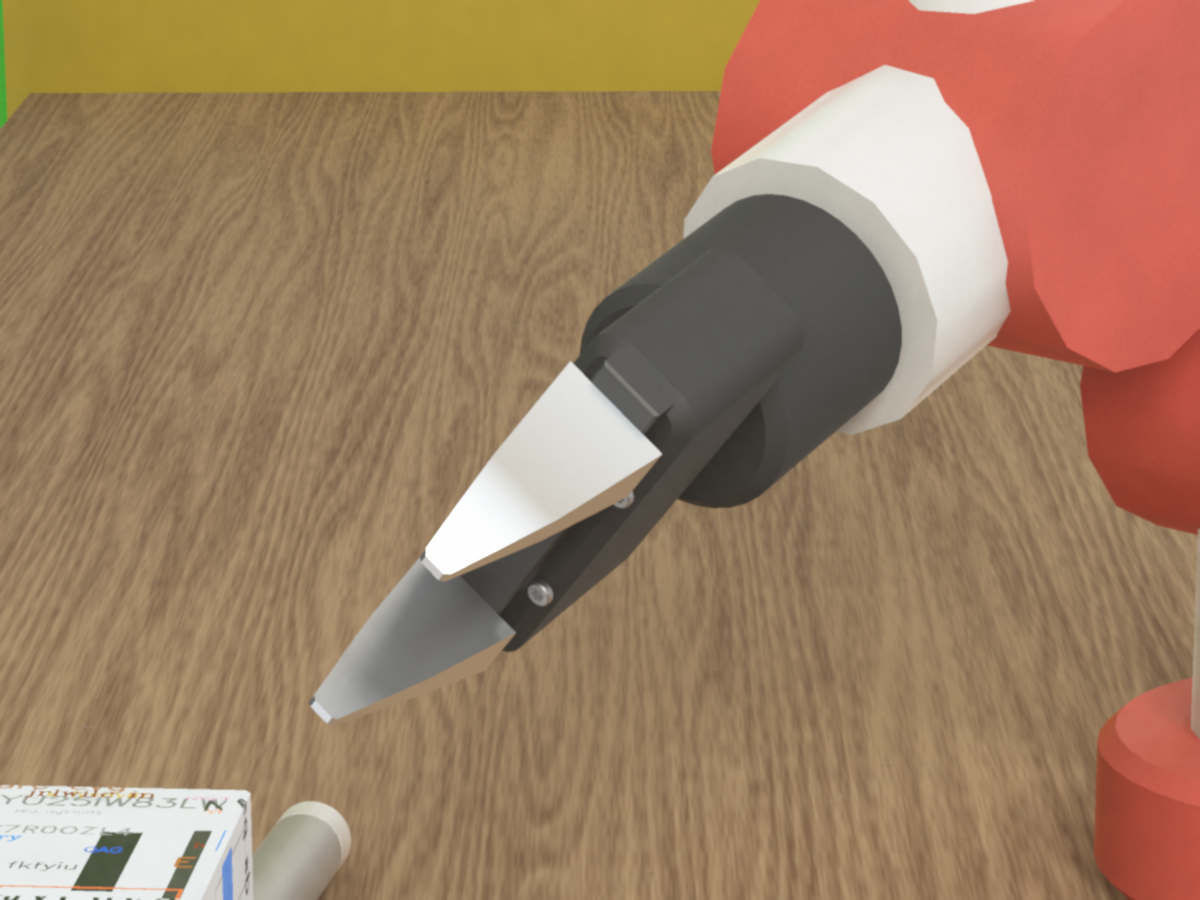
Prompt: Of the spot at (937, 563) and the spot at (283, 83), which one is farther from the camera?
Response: The spot at (283, 83)

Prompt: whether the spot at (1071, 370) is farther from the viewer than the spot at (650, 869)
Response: Yes

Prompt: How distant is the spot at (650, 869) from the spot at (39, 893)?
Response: 259 millimetres

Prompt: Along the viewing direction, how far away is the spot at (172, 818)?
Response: 725 millimetres

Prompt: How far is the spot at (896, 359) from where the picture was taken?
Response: 774 millimetres

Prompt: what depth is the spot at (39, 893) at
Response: 689 millimetres

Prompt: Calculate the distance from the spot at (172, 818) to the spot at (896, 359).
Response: 166 millimetres

